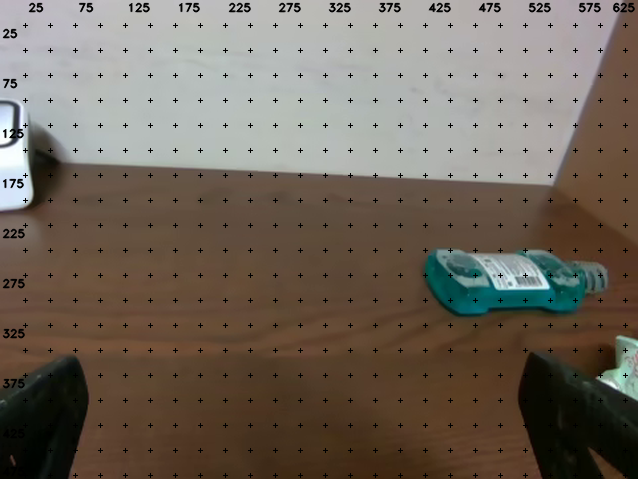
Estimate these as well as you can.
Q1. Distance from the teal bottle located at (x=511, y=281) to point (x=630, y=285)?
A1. Approximately 19.2 cm.

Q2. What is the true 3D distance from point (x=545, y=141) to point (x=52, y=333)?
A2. Approximately 70.9 cm.

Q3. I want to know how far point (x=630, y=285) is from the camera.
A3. Approximately 49.4 cm.

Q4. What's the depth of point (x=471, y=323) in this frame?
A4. Approximately 39.7 cm.

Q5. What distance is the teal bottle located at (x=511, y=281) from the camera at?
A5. Approximately 40.6 cm.

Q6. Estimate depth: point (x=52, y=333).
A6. Approximately 32.2 cm.

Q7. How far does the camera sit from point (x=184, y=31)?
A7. Approximately 50.8 cm.

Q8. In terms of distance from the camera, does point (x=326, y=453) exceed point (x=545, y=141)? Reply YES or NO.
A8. NO.

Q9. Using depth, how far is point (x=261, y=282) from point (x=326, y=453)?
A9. Approximately 17.7 cm.

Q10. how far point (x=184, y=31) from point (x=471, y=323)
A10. Approximately 45.8 cm.

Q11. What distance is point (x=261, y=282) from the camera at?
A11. Approximately 40.8 cm.

